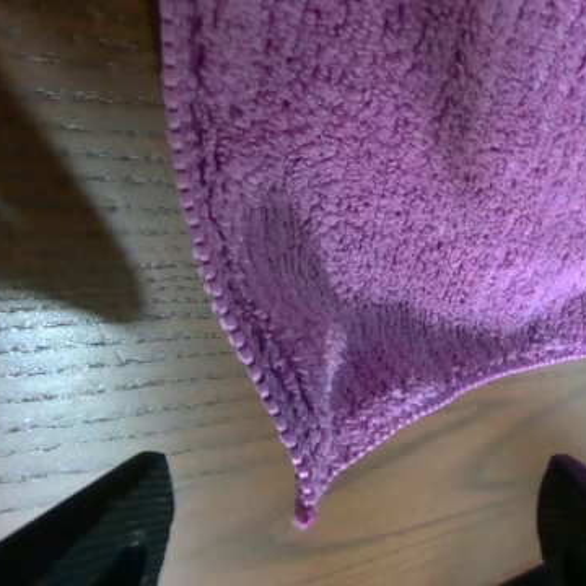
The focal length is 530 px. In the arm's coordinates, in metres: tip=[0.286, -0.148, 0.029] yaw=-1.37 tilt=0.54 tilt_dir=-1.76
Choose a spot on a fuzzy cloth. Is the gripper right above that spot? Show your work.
Fuzzy cloth: pixel (511, 186)
Where the gripper would land: (261, 341)
Gap right in the picture ≈ 0.065 m
Gap up in the picture ≈ 0.029 m
Picture right, in the arm's axes = (cos(yaw), sin(yaw)) = (cos(-1.37), sin(-1.37)) = (0.199, -0.980)
Picture up, in the arm's axes = (-sin(yaw), cos(yaw)) = (0.980, 0.199)
Move = gap right × picture right + gap up × picture up = 0.065 × (0.199, -0.980) + 0.029 × (0.980, 0.199) = (0.041, -0.058) m
Target = tip + move = (0.286, -0.148) + (0.041, -0.058) = (0.327, -0.206) m
Distance to move = √(0.041² + (-0.058)²) = 0.071 m
Lined up (within 0.02 m)? 0.071 ≥ 0.02, so no
